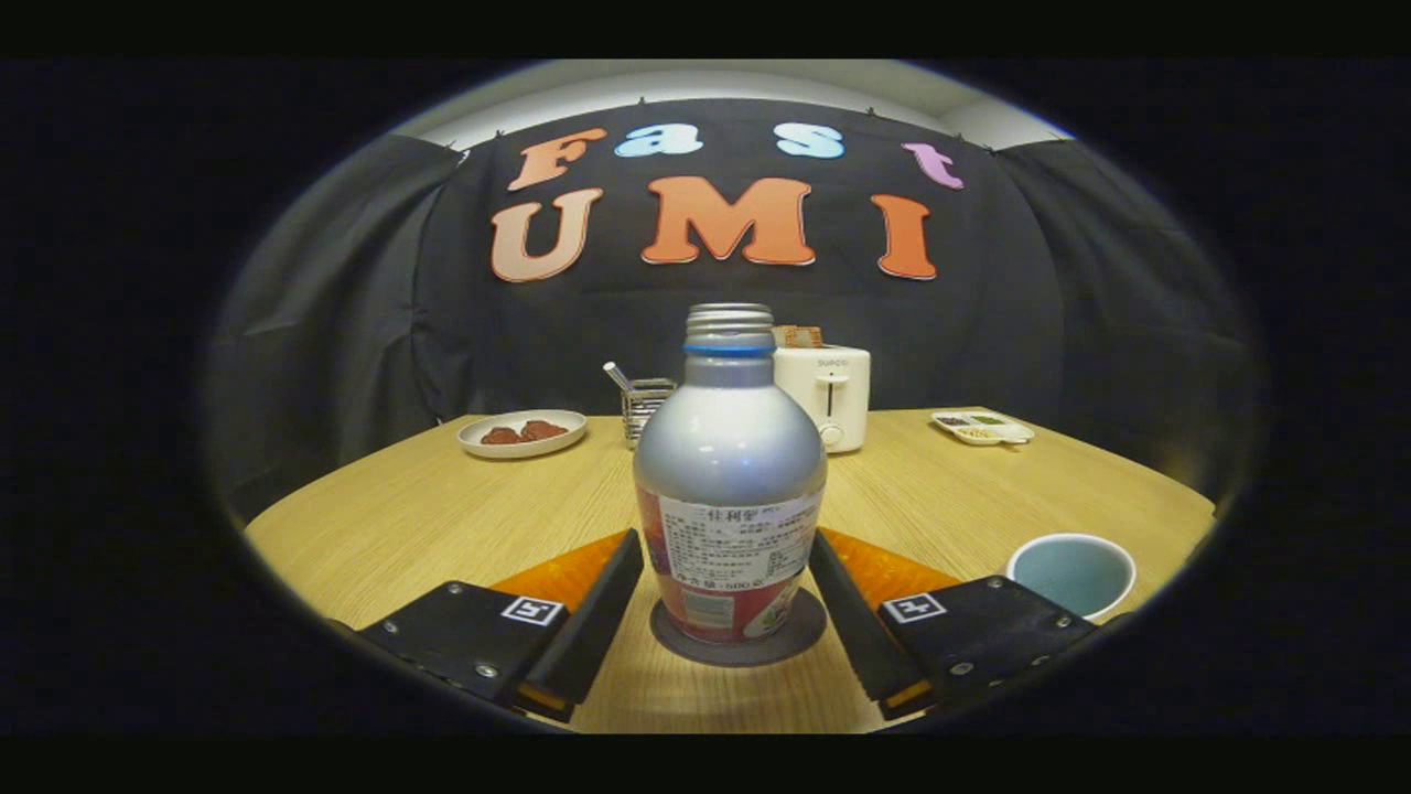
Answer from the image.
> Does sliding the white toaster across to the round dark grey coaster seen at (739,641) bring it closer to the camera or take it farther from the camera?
closer
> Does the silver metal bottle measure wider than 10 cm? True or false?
False.
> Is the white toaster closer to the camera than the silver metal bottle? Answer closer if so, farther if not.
farther
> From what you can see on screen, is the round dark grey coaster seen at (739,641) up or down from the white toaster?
down
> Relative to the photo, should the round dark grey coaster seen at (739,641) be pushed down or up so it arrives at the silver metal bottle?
up
